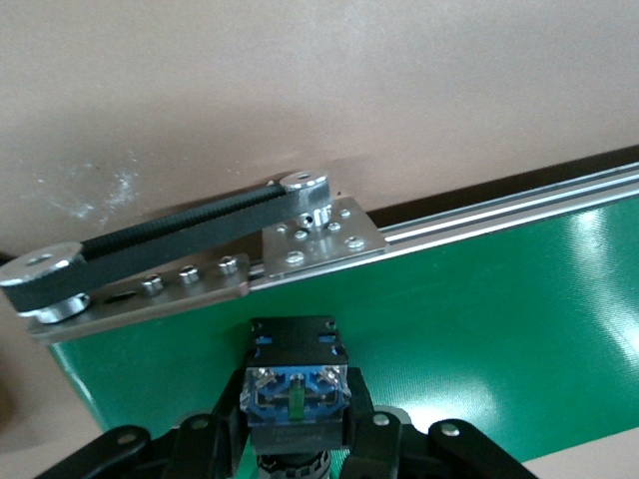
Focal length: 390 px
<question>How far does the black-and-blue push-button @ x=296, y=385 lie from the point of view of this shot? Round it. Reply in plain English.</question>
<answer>Maybe 13 cm.</answer>
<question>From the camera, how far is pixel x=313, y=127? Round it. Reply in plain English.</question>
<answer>Around 19 cm.</answer>
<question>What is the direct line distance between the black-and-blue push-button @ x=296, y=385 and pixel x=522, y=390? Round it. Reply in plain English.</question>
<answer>approx 13 cm</answer>
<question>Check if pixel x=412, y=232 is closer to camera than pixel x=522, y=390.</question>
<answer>Yes.</answer>
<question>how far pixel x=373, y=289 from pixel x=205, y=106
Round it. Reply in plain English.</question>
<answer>Best guess: 11 cm.</answer>
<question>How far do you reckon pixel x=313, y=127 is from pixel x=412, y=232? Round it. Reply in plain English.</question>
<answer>Around 7 cm, point to point.</answer>
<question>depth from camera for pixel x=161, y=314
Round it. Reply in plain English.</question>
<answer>14 cm.</answer>
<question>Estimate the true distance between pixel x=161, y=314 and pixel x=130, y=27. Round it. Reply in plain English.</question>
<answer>Close to 12 cm.</answer>
